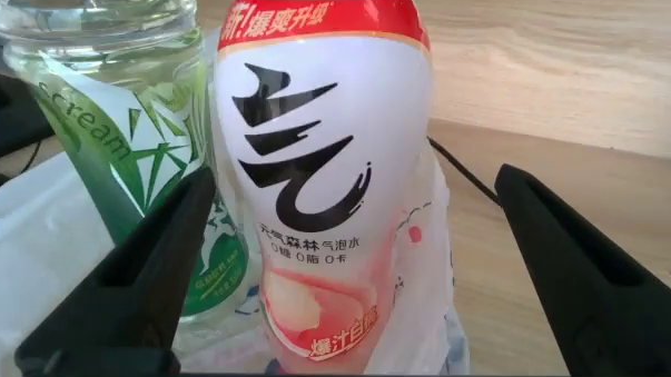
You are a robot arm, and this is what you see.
What's the z-distance of the spot at (592, 330) from the camera?
0.076 metres

Assess if the white bottle seen at (323, 182) is at a larger distance from the camera than the green bottle seen at (121, 137). Reply YES or NO.
NO

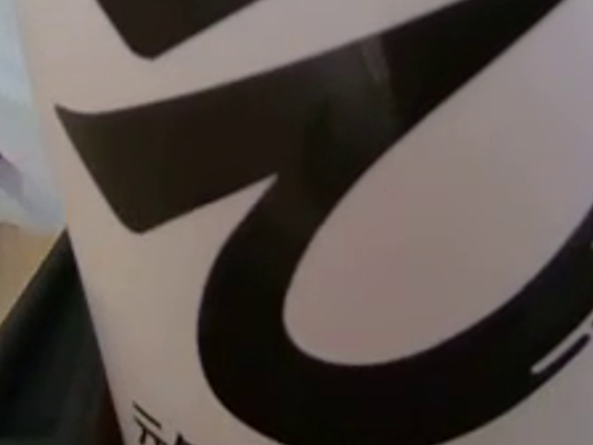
What's the z-distance of the pink bottle seen at (454, 192) from the camera?
0.057 metres

